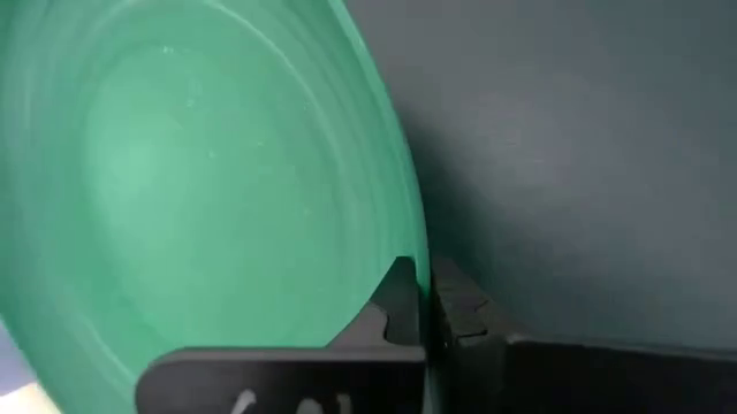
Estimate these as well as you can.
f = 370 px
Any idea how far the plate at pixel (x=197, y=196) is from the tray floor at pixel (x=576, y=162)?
Approx. 0.15 m.
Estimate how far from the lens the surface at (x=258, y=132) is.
Approx. 0.14 m.
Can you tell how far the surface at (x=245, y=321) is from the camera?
Approx. 0.16 m.
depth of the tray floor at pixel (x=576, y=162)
Approx. 0.14 m.
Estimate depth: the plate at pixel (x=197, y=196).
Approx. 0.16 m.
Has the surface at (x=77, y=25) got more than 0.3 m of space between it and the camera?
Nope.
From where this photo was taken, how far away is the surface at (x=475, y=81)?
Approx. 0.16 m.
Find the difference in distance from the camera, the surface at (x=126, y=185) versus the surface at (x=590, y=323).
Approx. 0.04 m.
